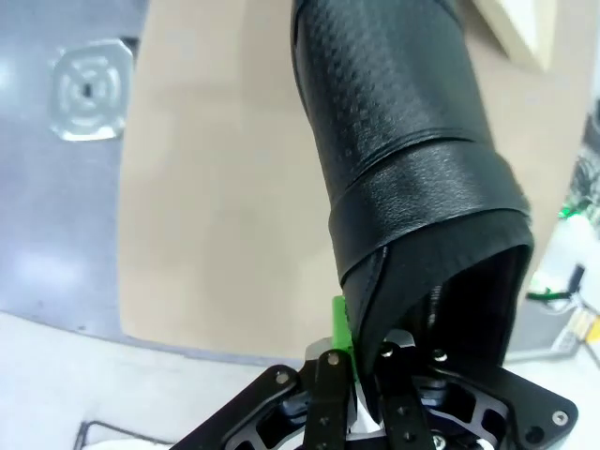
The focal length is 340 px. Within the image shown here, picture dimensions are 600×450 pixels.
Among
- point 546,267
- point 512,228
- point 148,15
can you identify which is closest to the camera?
point 512,228

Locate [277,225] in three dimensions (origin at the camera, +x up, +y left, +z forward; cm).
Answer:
(0.6, 2.6, 36.1)

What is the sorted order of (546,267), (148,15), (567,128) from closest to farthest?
(148,15)
(567,128)
(546,267)

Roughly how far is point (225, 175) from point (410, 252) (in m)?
0.274

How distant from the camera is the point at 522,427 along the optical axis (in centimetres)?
6.3

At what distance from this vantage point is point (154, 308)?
375mm

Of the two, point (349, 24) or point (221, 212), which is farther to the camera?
point (221, 212)

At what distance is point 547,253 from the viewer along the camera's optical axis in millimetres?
552

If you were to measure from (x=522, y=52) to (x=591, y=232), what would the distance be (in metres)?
0.410

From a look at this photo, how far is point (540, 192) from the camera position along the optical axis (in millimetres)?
406

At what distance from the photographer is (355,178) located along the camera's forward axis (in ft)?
0.326

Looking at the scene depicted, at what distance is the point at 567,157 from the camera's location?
0.392 metres

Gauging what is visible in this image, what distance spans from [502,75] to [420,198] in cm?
37.1

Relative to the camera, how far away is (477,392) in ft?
0.271

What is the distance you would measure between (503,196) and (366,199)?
0.041 meters

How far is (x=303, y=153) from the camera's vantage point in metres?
0.335

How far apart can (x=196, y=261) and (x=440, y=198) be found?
12.52 inches

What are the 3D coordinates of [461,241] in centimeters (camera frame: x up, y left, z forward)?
(-0.3, -4.1, 8.2)

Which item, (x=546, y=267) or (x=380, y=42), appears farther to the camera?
(x=546, y=267)

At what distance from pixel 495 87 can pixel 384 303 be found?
1.234 feet

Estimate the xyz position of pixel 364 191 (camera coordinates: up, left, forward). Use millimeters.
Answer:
(11, -18, 96)

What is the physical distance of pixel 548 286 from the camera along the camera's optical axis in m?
0.560

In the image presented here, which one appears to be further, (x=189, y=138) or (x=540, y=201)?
(x=540, y=201)
